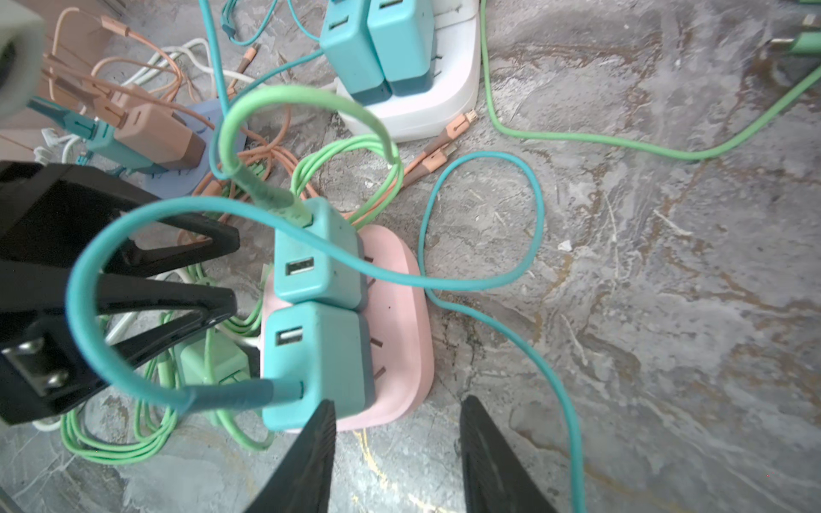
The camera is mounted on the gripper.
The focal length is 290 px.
> Give the distance from the end effector fingertips to the white power strip near (414, 116).
(a) 0.04 meters
(b) 0.08 meters
(c) 0.16 meters
(c)
> For the next grasp on the teal plug near (317, 337), shift left or shift right?
(a) left
(b) right
(a)
> tool tip to the pink power strip near (397, 317), distance please
(a) 0.03 meters
(b) 0.05 meters
(b)
